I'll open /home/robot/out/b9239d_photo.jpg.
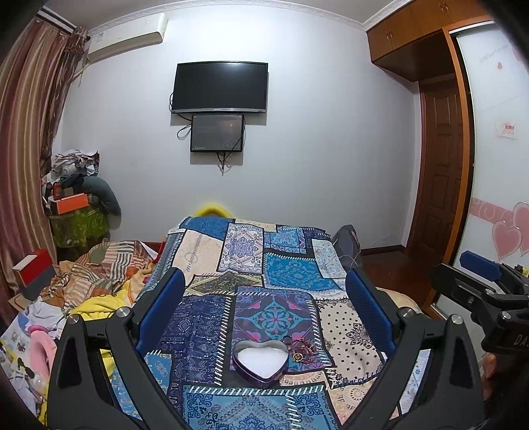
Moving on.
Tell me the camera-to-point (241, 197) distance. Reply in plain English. Somewhere near 162 cm.
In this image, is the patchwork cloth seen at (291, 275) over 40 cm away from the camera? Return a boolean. true
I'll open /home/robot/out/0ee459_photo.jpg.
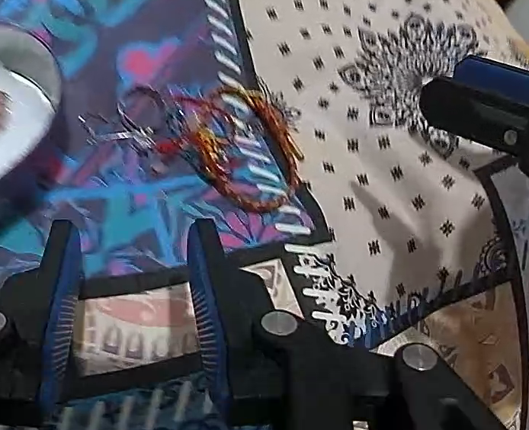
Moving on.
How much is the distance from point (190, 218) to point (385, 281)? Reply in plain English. I'd say 10 cm.
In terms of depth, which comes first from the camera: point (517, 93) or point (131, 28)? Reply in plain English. It's point (517, 93).
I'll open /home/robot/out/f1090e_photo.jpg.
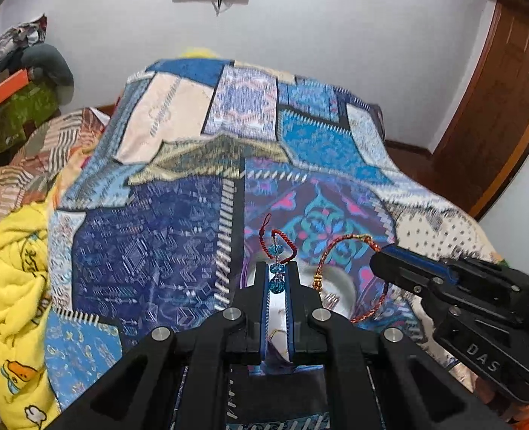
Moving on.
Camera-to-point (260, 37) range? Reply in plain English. The depth is 102 cm.
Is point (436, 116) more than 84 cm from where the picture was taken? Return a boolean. true
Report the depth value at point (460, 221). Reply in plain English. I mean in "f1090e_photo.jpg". It's about 29 cm away.
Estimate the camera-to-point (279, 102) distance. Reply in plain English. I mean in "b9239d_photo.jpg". 146 cm or so.
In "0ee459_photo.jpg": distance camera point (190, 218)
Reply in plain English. 18 cm from the camera.
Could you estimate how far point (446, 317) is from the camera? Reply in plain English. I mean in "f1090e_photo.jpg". Somewhere near 7 cm.
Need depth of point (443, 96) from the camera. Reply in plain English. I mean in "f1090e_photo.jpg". The depth is 135 cm.
